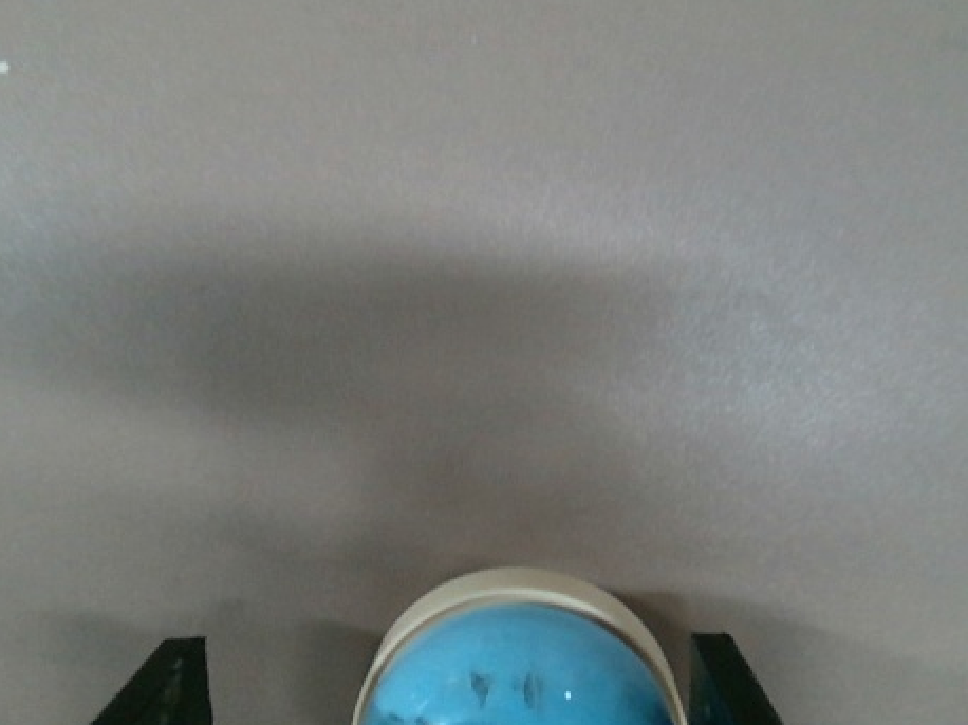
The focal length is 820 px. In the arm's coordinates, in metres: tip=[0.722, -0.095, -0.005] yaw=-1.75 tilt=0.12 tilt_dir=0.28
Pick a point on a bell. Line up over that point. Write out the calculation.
Bell: pixel (518, 717)
Going straight down, the gripper lands at: (447, 649)
Gap right in the image ~ 0.016 m
Gap up in the image ~ 0.003 m
Image right, in the arm's axes = (cos(yaw), sin(yaw)) = (cos(-1.75), sin(-1.75)) = (-0.178, -0.984)
Image up, in the arm's axes = (-sin(yaw), cos(yaw)) = (0.984, -0.178)
Move = gap right * image right + gap up * image up = 0.016 * (-0.178, -0.984) + 0.003 * (0.984, -0.178) = (0.000, -0.016) m
Goal = tip + move = (0.722, -0.095) + (0.000, -0.016) = (0.722, -0.111) m
Length of the move = sqrt(0.000**2 + (-0.016)**2) = 0.016 m
Lined up already (within 0.02 m)? 0.016 < 0.02, so yes
